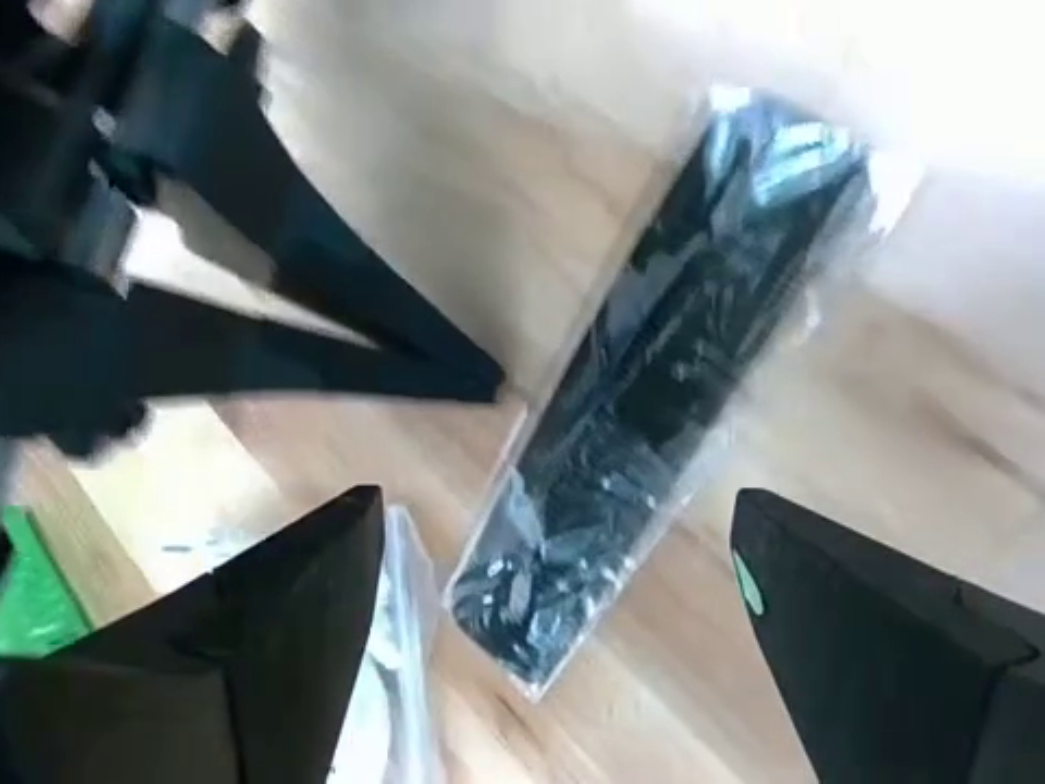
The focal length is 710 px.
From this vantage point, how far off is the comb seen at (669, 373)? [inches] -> 5.3 inches
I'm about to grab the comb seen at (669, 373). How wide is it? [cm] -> 3.1 centimetres
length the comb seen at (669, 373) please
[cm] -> 13.1 centimetres
